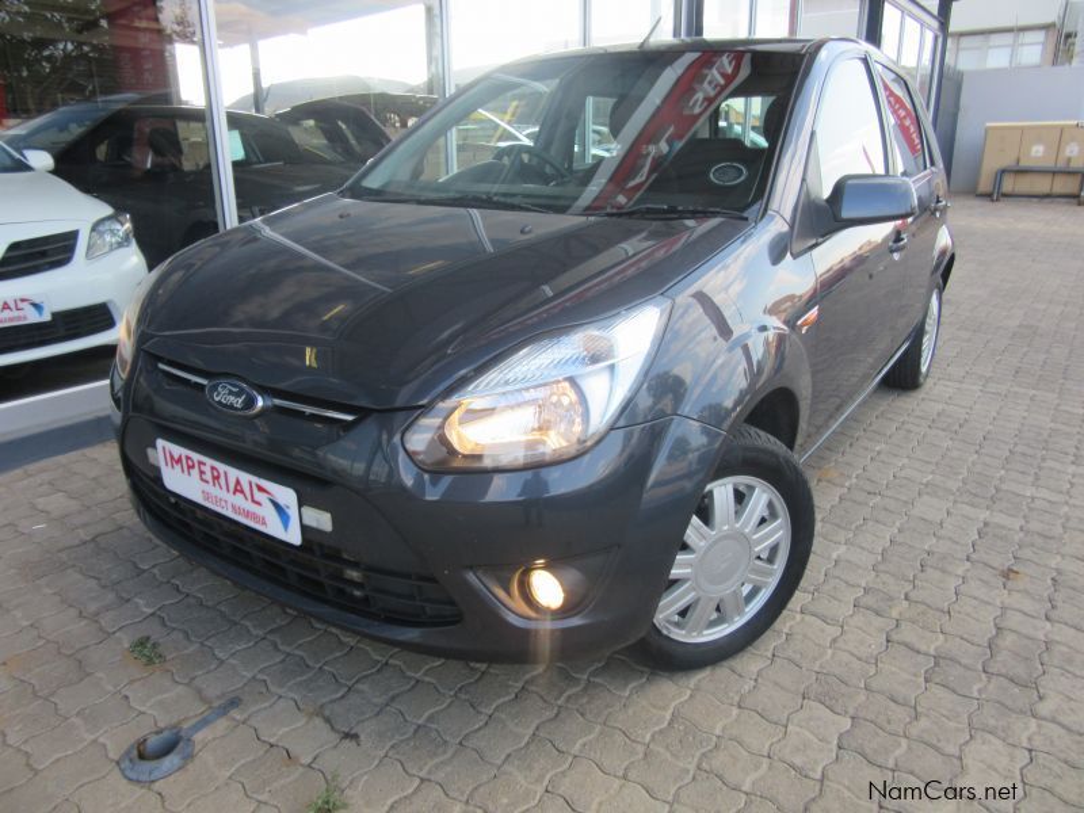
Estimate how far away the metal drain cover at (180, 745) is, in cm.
200.0
